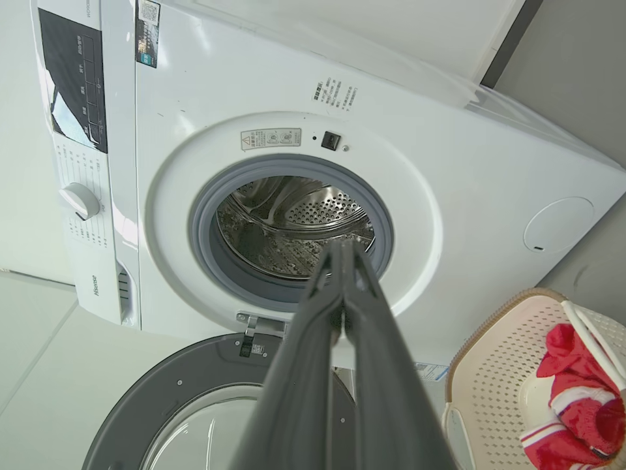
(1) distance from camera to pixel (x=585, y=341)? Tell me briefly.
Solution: Pixel (x=585, y=341) sits about 0.324 metres away.
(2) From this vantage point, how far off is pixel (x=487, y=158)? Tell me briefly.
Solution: 0.422 metres or so.
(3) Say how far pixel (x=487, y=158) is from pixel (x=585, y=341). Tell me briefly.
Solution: Just about 0.251 metres.
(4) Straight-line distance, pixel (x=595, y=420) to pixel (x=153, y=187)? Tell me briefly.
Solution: It comes to 0.639 metres.
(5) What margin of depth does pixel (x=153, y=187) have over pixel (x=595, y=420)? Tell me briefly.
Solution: By about 0.149 metres.
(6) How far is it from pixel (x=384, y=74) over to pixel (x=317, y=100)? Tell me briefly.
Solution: About 0.094 metres apart.
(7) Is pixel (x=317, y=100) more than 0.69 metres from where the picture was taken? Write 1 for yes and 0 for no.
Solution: 0
